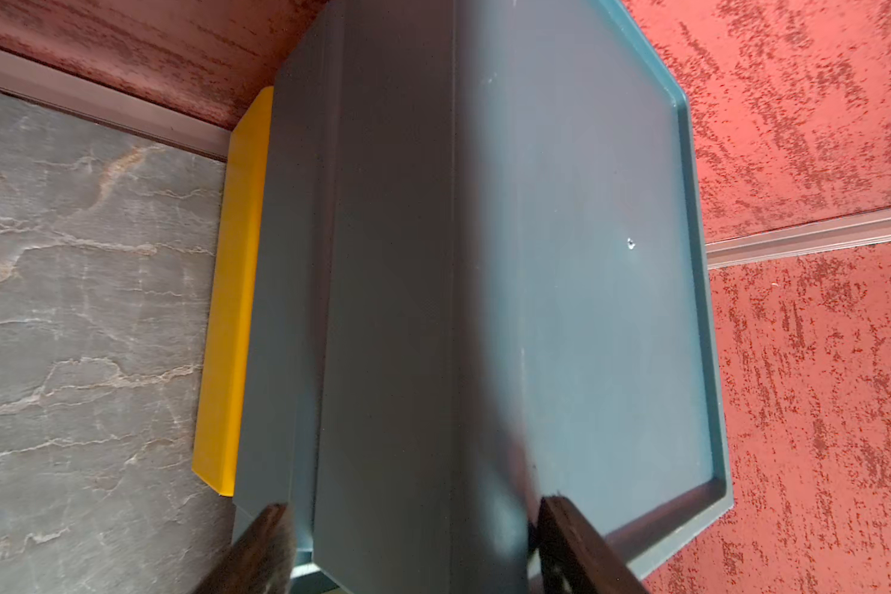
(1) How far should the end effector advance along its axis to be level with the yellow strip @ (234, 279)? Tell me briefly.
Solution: 0.135 m more.
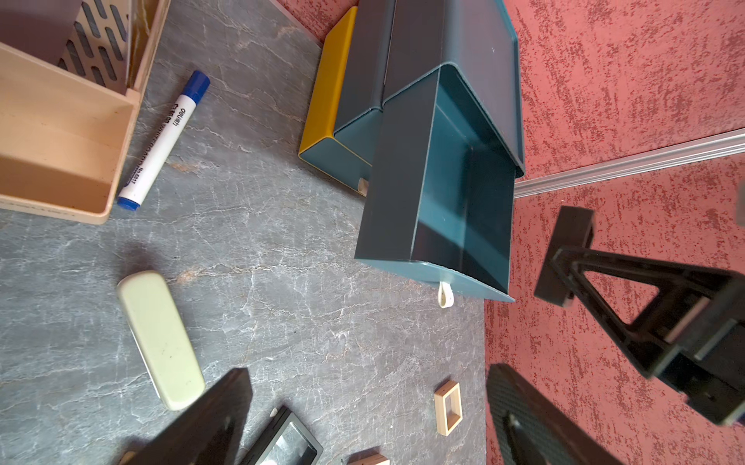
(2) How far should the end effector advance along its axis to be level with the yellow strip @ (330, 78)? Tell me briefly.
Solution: 0.326 m more.
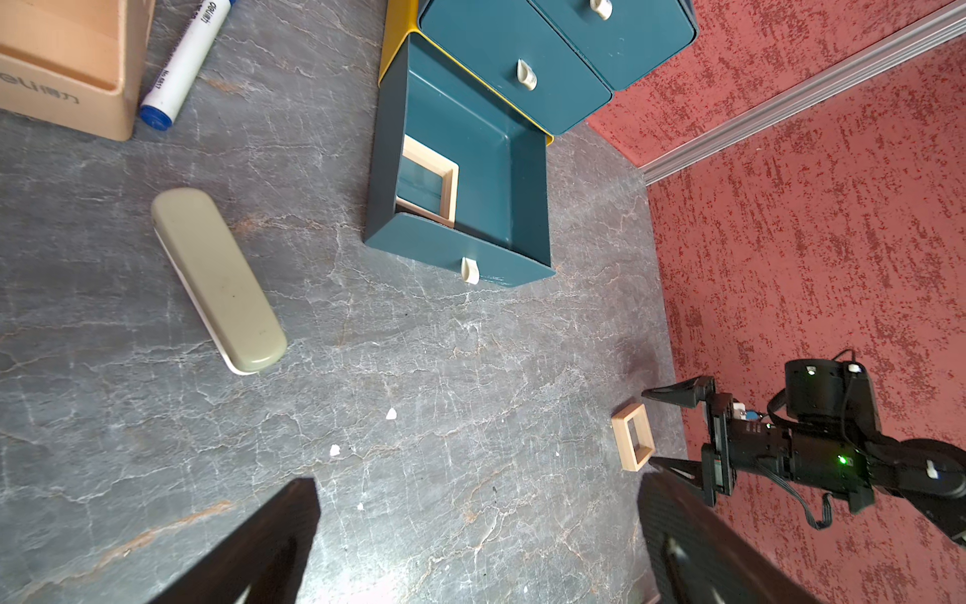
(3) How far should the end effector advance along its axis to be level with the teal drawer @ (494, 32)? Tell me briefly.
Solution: 0.281 m more.
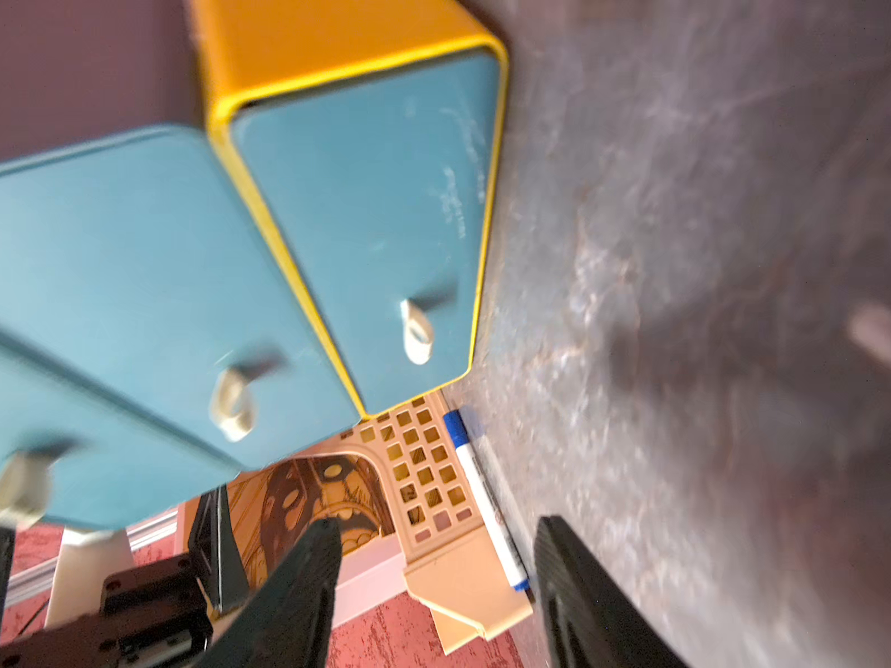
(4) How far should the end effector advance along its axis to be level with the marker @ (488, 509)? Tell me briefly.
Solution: 0.162 m more.
